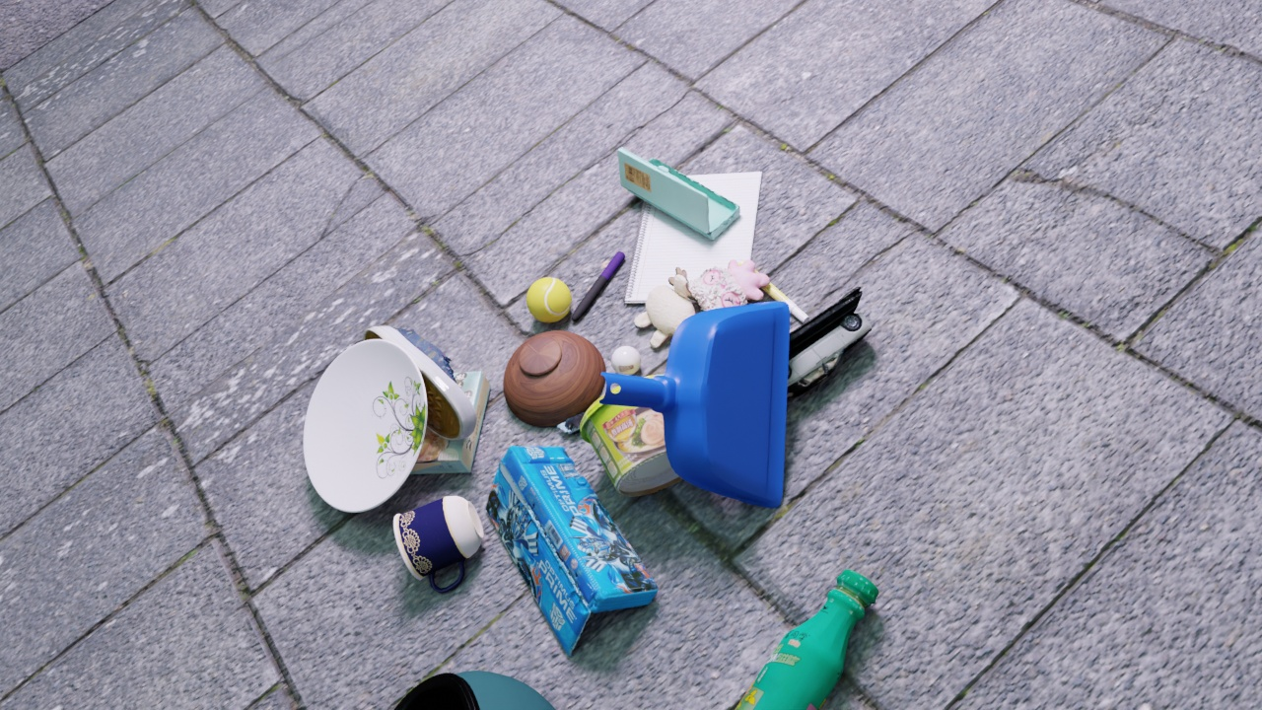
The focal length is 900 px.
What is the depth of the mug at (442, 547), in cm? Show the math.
Edge pixels: (424, 504), (454, 588)
Physical size: about 11.1 cm
Size in pixels = sqrt((454 - 424)^2 + (588 - 504)^2) = 89 px
Depth = focal length * physical size / size in pixels = 900 * 11.1 / 89 = 112.2 cm
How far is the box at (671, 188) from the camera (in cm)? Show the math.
Edge pixels: (617, 151), (735, 220)
Physical size: about 20.1 cm
Size in pixels = sqrt((735 - 617)^2 + (220 - 151)^2) = 137 px
Depth = focal length * physical size / size in pixels = 900 * 20.1 / 137 = 132.0 cm
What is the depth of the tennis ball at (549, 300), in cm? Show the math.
Edge pixels: (549, 276), (549, 323)
Physical size: about 6.7 cm
Size in pixels = 323 - 276 = 47 px
Depth = focal length * physical size / size in pixels = 900 * 6.7 / 47 = 128.3 cm
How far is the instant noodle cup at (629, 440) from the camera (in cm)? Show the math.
Edge pixels: (583, 414), (678, 481)
Physical size: about 13.9 cm
Size in pixels = sqrt((678 - 583)^2 + (481 - 414)^2) = 116 px
Depth = focal length * physical size / size in pixels = 900 * 13.9 / 116 = 107.8 cm
